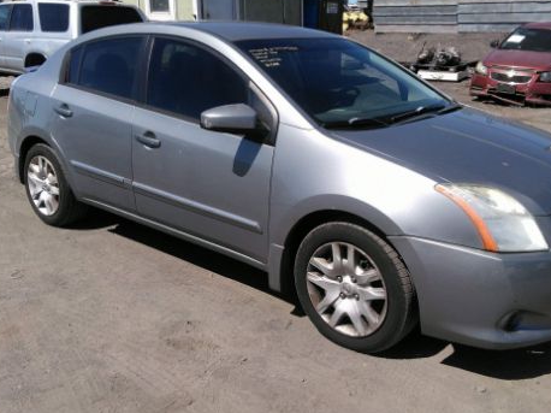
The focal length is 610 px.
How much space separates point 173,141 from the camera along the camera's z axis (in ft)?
12.3

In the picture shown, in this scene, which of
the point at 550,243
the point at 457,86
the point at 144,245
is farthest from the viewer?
the point at 457,86

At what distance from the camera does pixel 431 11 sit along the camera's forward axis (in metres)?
18.6

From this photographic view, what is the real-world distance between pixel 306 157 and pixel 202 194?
794 millimetres

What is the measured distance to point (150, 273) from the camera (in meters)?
4.16

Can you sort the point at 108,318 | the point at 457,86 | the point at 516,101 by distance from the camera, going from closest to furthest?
1. the point at 108,318
2. the point at 516,101
3. the point at 457,86

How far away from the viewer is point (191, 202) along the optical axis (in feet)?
12.2

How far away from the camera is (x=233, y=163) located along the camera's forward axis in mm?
3426

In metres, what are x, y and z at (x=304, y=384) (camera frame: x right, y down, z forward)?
(0.14, 0.85, 2.94)

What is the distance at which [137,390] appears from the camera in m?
2.94

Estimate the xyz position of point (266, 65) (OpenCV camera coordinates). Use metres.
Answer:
(-0.05, -0.82, 3.51)

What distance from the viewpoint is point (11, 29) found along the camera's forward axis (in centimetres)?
1135

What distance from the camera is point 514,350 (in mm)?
3153

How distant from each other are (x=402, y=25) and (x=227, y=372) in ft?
59.9

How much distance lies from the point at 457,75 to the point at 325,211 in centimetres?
1174

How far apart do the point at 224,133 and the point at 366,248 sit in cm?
111

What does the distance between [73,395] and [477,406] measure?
1.86 m

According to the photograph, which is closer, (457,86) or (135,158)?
(135,158)

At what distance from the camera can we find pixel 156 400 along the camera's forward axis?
2869mm

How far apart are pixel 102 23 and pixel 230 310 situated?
8.18 metres

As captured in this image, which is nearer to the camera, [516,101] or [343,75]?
[343,75]

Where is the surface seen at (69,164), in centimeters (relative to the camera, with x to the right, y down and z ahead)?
(-153, -32, 459)

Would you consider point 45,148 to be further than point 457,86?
No
